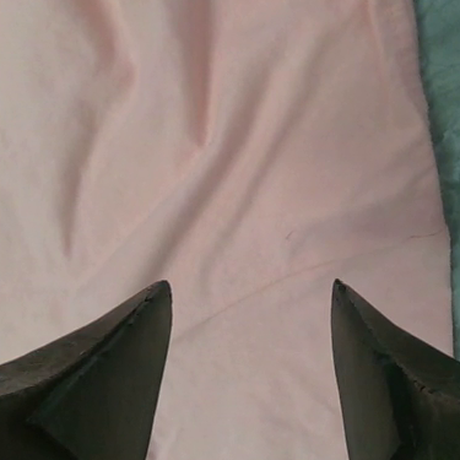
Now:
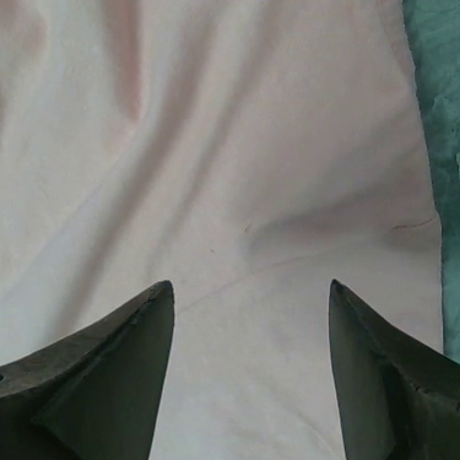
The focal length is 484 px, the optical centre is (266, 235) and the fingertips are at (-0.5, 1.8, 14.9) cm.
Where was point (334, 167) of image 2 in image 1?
[361, 186]
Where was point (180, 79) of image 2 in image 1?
[240, 114]
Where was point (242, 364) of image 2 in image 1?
[278, 356]
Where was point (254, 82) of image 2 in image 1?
[299, 118]
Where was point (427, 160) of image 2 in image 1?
[438, 182]
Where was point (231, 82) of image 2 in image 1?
[281, 118]
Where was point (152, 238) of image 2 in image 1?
[208, 243]
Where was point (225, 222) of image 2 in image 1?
[270, 230]
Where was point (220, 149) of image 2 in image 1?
[269, 169]
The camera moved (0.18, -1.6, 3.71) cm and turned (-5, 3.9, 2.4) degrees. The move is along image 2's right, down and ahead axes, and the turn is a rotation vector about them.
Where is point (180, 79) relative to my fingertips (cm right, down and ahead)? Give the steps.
In image 1: (240, 114)
Lens distortion: small
Without the rotation = (240, 114) rotated by (5, -3.9, -2.4) degrees = (200, 69)
Disparity in x = 200 − 180 = 20 px
Pixels from centre = 200 − 266 = -66 px
Depth = (focal length × move right − pixels from centre × move ahead) / disparity = (484 × 0.18 − (-66) × 3.71) / 20 = (87.12 − (-244.86)) / 20 = 331.98 / 20 = 16.6 cm
Right of the camera = (x − centre x) × depth / focal length = (180 − 266) × 16.6 / 484 = -2.9 cm
Down from the camera = (y − centre y) × depth / focal length = (79 − 235) × 16.6 / 484 = -5.4 cm
Offset = (right, down, depth) − fingertips = (-2.9, -5.4, 16.6) − (-0.5, 1.8, 14.9) = (-2.4, -7.2, 1.7) cm
Between the fingers? no
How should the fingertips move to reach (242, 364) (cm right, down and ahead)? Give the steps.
In image 1: (278, 356)
Lens distortion: small
Without the rotation = (278, 356) rotated by (5, -3.9, -2.4) degrees = (249, 312)
Disparity in y = 312 − 364 = -52 px
Pixels from centre = 312 − 235 = 77 px
Depth = (focal length × move down − pixels from centre × move ahead) / disparity = (484 × (-1.6) − 77 × 3.71) / (-52) = (-774.4 − 285.67) / (-52) = -1060.07 / (-52) = 20.4 cm
Right of the camera = (x − centre x) × depth / focal length = (242 − 266) × 20.4 / 484 = -1.0 cm
Down from the camera = (y − centre y) × depth / focal length = (364 − 235) × 20.4 / 484 = 5.4 cm
Offset = (right, down, depth) − fingertips = (-1.0, 5.4, 20.4) − (-0.5, 1.8, 14.9) = (-0.5, 3.6, 5.5) cm
Between the fingers? no
